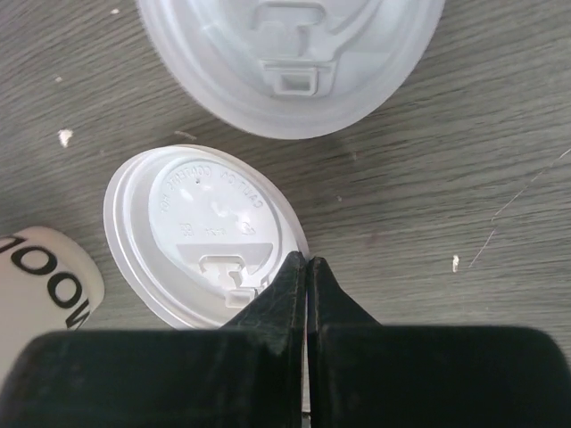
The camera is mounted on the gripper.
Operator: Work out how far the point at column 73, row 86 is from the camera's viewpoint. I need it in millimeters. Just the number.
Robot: 175
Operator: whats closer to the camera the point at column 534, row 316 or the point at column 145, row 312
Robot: point at column 534, row 316
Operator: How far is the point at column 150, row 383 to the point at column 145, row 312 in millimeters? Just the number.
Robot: 220
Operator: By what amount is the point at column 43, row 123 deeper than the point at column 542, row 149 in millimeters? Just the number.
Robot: 68
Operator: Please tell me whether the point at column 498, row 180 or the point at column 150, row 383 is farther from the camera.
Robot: point at column 498, row 180
